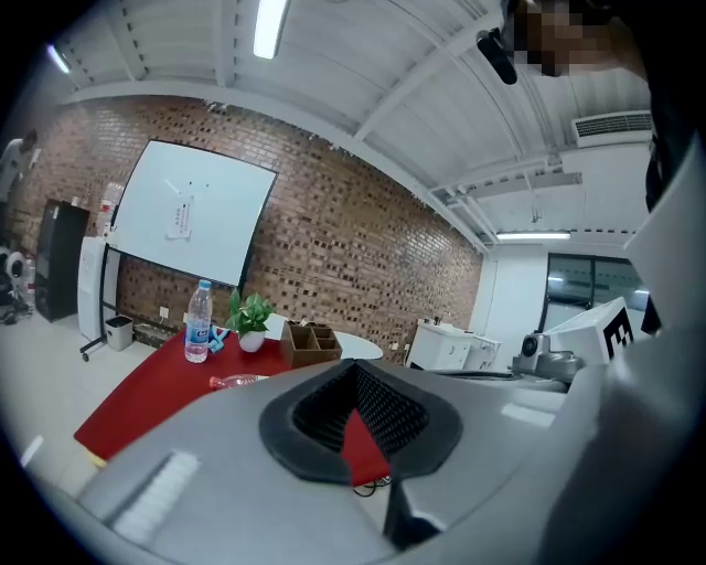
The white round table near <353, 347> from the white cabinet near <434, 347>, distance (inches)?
50.1

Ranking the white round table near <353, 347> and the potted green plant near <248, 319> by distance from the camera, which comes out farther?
white round table

